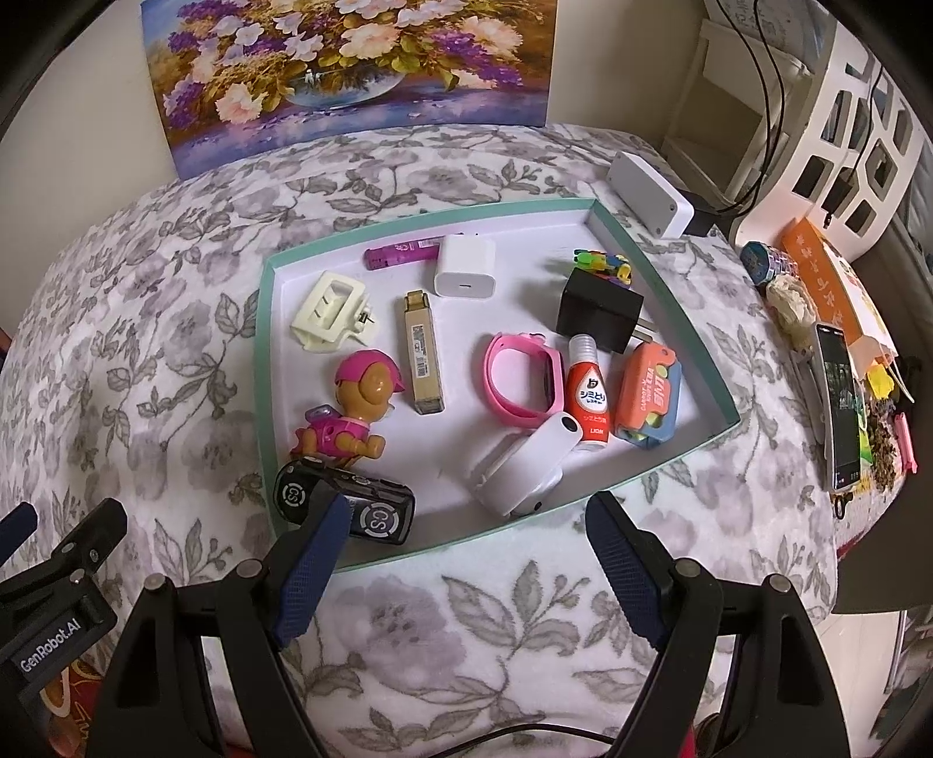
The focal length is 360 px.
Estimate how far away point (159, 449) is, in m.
0.199
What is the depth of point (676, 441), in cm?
21.2
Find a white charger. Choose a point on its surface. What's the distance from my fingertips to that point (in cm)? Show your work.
Where the fingertips would meet: at (467, 499), depth ≈ 12.9 cm
White charger: at (465, 272), depth ≈ 22.8 cm
Forward = object depth − fingertip depth = 22.8 − 12.9 = 9.9 cm
Right of the fingertips ≈ -0.1 cm
Down from the fingertips ≈ -12.2 cm
Straight-line distance = √(forward² + right² + down²) = √(9.9² + (-0.1)² + (-12.2)²) = 15.7 cm
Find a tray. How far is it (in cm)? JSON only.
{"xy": [435, 453], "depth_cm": 20.6}
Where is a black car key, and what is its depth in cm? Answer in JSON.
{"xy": [383, 506], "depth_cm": 16.1}
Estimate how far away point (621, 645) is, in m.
0.159
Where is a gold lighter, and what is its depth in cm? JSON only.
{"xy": [419, 322], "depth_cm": 21.7}
